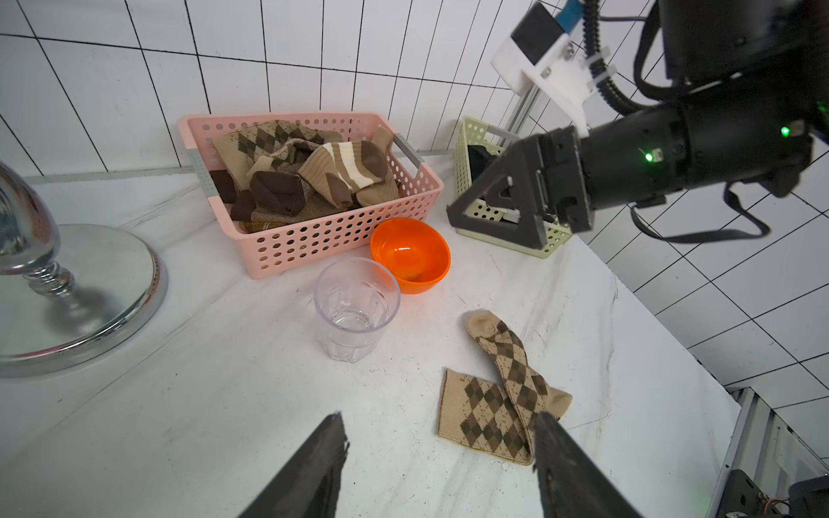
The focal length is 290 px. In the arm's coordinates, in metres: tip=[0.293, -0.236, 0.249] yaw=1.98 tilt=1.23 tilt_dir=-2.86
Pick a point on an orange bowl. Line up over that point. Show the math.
Orange bowl: pixel (410, 249)
Going straight down, the gripper lands at: (341, 500)
Error right in the image ≈ 0.044 m
Error up in the image ≈ 0.277 m
Image right, in the arm's axes = (cos(yaw), sin(yaw)) = (cos(1.98), sin(1.98)) = (-0.398, 0.917)
Image up, in the arm's axes = (-sin(yaw), cos(yaw)) = (-0.917, -0.398)
Move = error right × image right + error up × image up = 0.044 × (-0.398, 0.917) + 0.277 × (-0.917, -0.398) = (-0.272, -0.070) m
New position = tip + move = (0.293, -0.236) + (-0.272, -0.070) = (0.021, -0.306) m
Length of the move = √((-0.272)² + (-0.070)²) = 0.281 m
Already lined up (within 0.02 m)? 0.281 ≥ 0.02, so no
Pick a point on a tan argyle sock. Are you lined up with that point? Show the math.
Tan argyle sock: pixel (488, 412)
Going straight down, the gripper lands at: (341, 500)
Error right in the image ≈ 0.155 m
Error up in the image ≈ 0.081 m
Image right, in the arm's axes = (cos(yaw), sin(yaw)) = (cos(1.98), sin(1.98)) = (-0.398, 0.917)
Image up, in the arm's axes = (-sin(yaw), cos(yaw)) = (-0.917, -0.398)
Move = error right × image right + error up × image up = 0.155 × (-0.398, 0.917) + 0.081 × (-0.917, -0.398) = (-0.136, 0.110) m
New position = tip + move = (0.293, -0.236) + (-0.136, 0.110) = (0.157, -0.126) m
Length of the move = √((-0.136)² + 0.110²) = 0.175 m
Lined up (within 0.02 m)? 0.175 ≥ 0.02, so no
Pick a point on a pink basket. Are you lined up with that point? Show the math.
Pink basket: pixel (274, 251)
Going straight down, the gripper lands at: (341, 500)
Error right in the image ≈ -0.121 m
Error up in the image ≈ 0.205 m
Image right, in the arm's axes = (cos(yaw), sin(yaw)) = (cos(1.98), sin(1.98)) = (-0.398, 0.917)
Image up, in the arm's axes = (-sin(yaw), cos(yaw)) = (-0.917, -0.398)
Move = error right × image right + error up × image up = -0.121 × (-0.398, 0.917) + 0.205 × (-0.917, -0.398) = (-0.140, -0.193) m
New position = tip + move = (0.293, -0.236) + (-0.140, -0.193) = (0.153, -0.429) m
Length of the move = √((-0.140)² + (-0.193)²) = 0.238 m
Lined up (within 0.02 m)? 0.238 ≥ 0.02, so no
